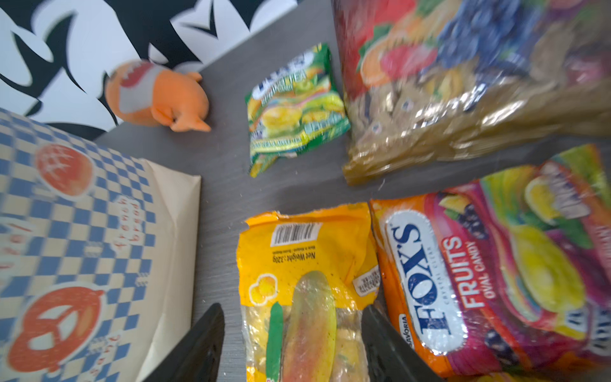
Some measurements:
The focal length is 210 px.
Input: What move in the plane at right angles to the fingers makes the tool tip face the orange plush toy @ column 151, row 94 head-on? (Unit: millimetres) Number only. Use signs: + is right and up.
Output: [-226, 66]
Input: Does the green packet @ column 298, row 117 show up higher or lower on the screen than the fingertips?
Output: Higher.
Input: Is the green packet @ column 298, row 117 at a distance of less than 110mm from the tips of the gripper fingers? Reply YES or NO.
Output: NO.
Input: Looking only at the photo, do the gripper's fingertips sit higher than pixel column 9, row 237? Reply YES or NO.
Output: NO.
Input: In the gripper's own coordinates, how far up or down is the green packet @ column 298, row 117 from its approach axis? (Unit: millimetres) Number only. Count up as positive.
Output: 49
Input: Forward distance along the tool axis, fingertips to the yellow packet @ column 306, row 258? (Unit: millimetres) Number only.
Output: 63
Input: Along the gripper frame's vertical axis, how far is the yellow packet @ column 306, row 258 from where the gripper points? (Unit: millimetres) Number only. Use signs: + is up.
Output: -27
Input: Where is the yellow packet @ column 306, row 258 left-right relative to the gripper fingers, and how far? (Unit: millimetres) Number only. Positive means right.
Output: 8
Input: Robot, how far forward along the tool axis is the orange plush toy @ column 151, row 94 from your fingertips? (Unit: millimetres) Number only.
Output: 298
